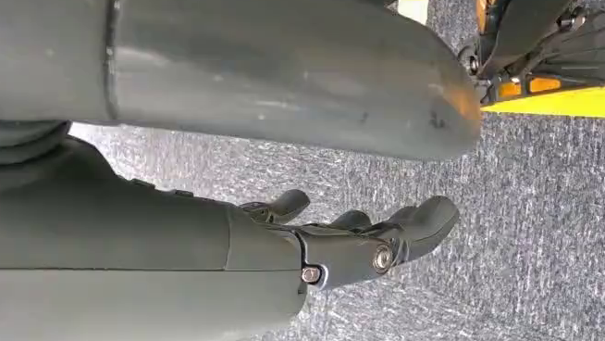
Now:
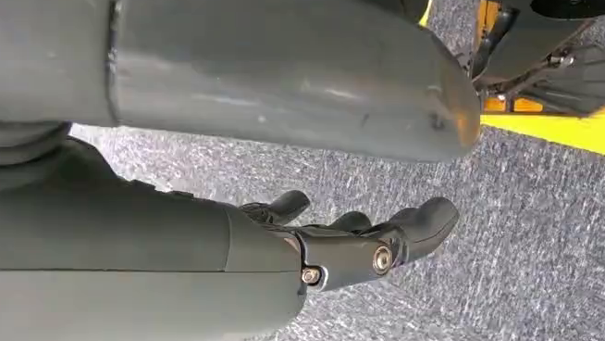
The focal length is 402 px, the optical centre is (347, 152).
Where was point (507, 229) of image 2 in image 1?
[546, 215]
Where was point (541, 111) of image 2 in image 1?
[559, 87]
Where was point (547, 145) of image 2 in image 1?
[571, 120]
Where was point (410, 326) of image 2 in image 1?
[462, 334]
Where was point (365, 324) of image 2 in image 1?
[416, 340]
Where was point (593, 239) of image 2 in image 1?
out of view
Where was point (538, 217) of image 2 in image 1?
[577, 196]
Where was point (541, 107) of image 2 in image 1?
[558, 82]
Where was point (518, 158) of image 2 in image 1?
[544, 140]
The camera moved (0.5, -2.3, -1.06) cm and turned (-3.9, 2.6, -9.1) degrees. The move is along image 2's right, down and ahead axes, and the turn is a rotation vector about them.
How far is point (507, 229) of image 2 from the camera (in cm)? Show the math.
Same point in image 1: (546, 215)
Lens distortion: small
With the camera's turn undone = (546, 215) rotated by (3.9, -2.6, 9.1) degrees = (512, 215)
Disparity in y = 215 - 229 = -14 px
Pixels from centre = 215 - 152 = 63 px
Depth = (focal length × move down - pixels from centre × move ahead) / disparity = (402 × (-2.3) - 63 × (-1.06)) / (-14) = (-924.6 - (-66.78)) / (-14) = -857.82 / (-14) = 61.3 cm
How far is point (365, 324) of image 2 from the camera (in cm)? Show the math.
Same point in image 1: (416, 340)
Lens distortion: small
With the camera's turn undone = (416, 340) rotated by (3.9, -2.6, 9.1) degrees = (368, 314)
Disparity in y = 314 - 324 = -10 px
Pixels from centre = 314 - 152 = 162 px
Depth = (focal length × move down - pixels from centre × move ahead) / disparity = (402 × (-2.3) - 162 × (-1.06)) / (-10) = (-924.6 - (-171.72)) / (-10) = -752.88 / (-10) = 75.3 cm
